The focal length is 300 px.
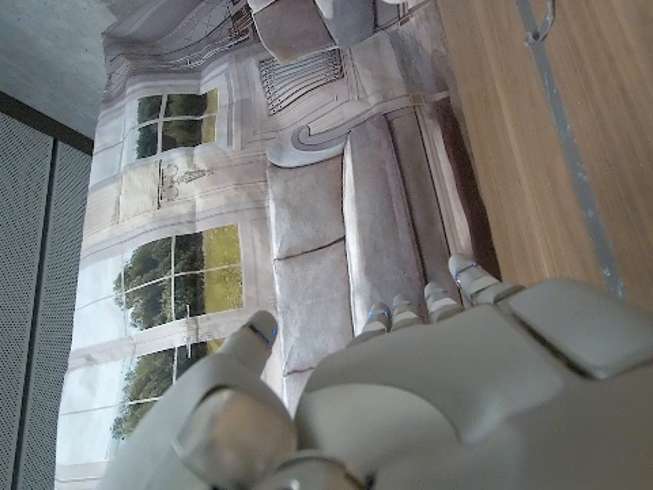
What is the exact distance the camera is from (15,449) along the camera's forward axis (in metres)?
1.032

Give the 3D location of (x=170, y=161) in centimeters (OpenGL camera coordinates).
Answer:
(-33.0, 16.4, -67.9)

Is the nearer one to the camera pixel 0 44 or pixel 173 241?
pixel 173 241

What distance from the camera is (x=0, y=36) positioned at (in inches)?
40.91

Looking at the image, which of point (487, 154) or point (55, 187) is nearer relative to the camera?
point (487, 154)

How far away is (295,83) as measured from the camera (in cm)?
67.0

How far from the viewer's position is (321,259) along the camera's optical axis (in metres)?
0.546

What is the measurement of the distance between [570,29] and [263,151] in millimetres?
551

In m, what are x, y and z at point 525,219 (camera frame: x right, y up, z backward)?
(0.215, 0.025, -0.312)

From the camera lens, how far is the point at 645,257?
154 mm

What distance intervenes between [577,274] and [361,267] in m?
0.300

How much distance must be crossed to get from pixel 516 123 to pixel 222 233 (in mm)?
508

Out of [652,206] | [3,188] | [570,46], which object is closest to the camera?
[652,206]

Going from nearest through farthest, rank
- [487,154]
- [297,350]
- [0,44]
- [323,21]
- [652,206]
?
[652,206]
[487,154]
[297,350]
[323,21]
[0,44]

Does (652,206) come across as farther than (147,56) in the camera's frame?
No

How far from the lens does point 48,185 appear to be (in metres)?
1.285

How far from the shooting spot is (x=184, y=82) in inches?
31.11

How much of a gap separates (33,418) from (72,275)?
46.5 centimetres

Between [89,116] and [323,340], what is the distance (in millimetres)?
1473

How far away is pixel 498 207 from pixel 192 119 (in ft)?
2.189

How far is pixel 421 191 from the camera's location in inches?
19.58

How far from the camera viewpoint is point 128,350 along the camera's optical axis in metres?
0.598

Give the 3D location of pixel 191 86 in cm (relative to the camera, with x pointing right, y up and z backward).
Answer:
(-33.0, 35.9, -78.3)
